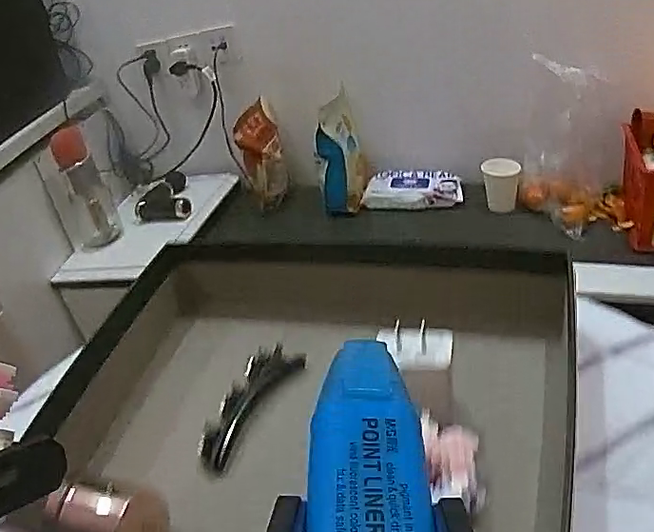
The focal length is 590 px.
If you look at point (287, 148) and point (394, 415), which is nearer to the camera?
point (394, 415)

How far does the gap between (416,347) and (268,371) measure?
10.5 centimetres

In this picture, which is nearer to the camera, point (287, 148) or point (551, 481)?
point (551, 481)

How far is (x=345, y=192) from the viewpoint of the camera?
1.14 metres

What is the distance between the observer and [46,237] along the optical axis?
1.15m

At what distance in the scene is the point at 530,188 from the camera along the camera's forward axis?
1.07 m

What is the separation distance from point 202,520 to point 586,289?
763 mm

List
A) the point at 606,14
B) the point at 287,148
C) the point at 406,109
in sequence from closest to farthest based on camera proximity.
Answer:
the point at 606,14 < the point at 406,109 < the point at 287,148

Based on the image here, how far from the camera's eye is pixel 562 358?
0.32 metres

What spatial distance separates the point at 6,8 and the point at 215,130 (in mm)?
567

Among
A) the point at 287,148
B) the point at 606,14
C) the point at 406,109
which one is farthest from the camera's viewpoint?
the point at 287,148

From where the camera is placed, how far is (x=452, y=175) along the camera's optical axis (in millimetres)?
1209

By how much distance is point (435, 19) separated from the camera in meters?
1.04

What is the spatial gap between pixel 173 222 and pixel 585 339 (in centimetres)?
99.7

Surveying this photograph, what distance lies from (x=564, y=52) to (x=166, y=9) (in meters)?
0.81

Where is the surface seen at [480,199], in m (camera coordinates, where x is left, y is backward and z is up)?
(-0.303, -1.145, 0.139)

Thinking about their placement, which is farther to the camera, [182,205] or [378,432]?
[182,205]

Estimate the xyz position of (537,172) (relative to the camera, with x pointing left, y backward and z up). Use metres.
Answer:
(-0.396, -1.065, 0.188)

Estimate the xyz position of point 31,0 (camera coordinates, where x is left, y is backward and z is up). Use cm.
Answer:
(65.0, -109.2, 61.4)

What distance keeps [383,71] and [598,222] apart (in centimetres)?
50.5

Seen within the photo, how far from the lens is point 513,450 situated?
0.931 ft

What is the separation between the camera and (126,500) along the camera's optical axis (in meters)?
0.25

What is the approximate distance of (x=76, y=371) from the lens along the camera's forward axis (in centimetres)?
32.9
